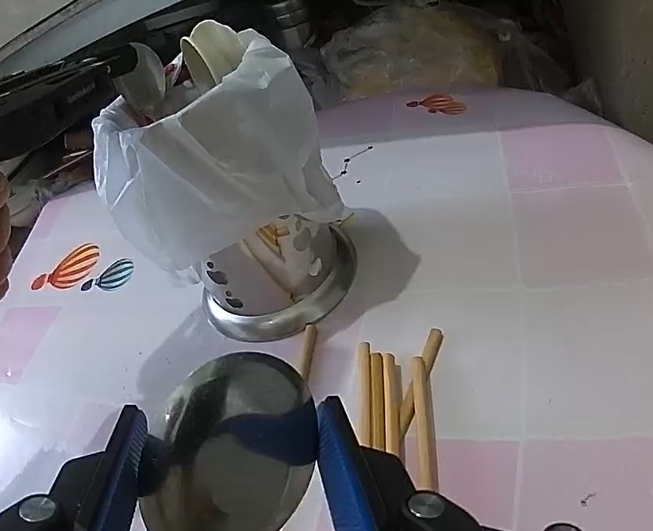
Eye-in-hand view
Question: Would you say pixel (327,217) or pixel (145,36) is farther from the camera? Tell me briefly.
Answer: Pixel (145,36) lies farther out.

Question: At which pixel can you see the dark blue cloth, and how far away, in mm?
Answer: I don't see a dark blue cloth.

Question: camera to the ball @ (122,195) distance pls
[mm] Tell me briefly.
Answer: I don't see a ball.

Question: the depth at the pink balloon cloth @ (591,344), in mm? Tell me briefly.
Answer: It's about 249 mm away.

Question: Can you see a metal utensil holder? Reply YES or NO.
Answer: YES

